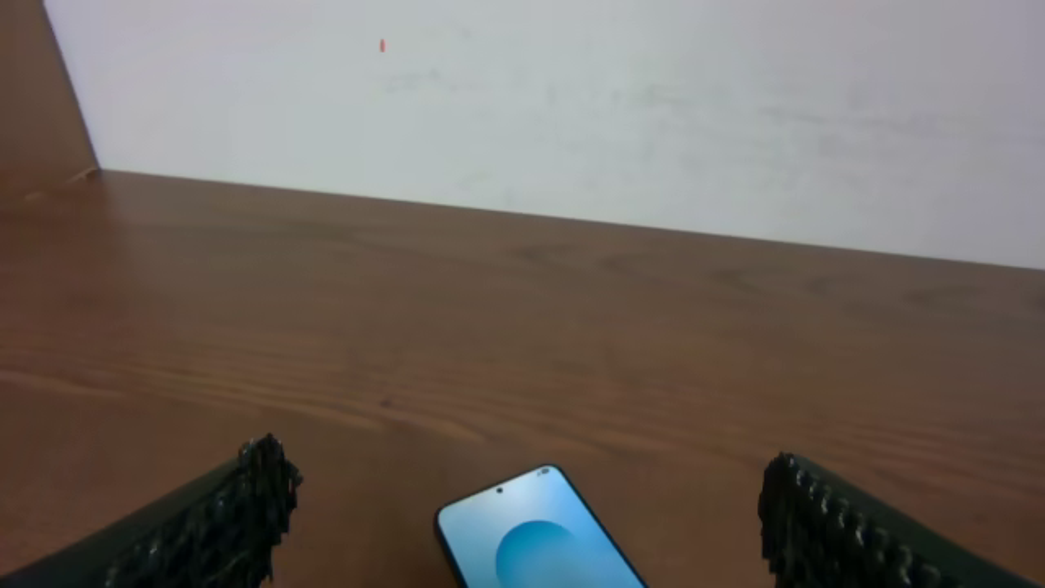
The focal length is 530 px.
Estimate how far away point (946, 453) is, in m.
0.345
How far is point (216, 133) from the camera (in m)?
0.593
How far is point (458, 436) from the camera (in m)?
0.322
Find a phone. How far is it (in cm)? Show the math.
Position in the image: (524, 538)
Endpoints: (436, 526), (601, 526)
Span in the image = 601 - 436 = 165 px
Physical span ~ 8.2 cm
Depth = focal length * physical span / span in the image = 530 * 8.2 / 165 = 26.3 cm
